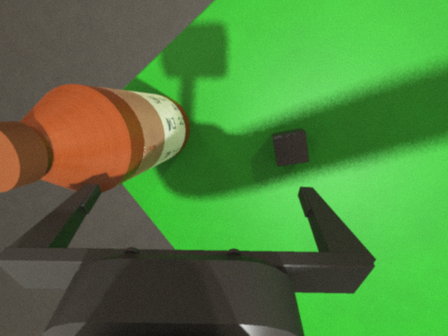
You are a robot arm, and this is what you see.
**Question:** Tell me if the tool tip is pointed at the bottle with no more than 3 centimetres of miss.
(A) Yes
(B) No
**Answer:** (B) No

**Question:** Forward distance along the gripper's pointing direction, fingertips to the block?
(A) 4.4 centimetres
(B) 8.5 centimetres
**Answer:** (B) 8.5 centimetres

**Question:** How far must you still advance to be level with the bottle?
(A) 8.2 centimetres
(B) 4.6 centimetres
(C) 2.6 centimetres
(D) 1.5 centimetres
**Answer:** (D) 1.5 centimetres

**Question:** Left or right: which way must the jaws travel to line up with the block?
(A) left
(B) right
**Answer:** (B) right

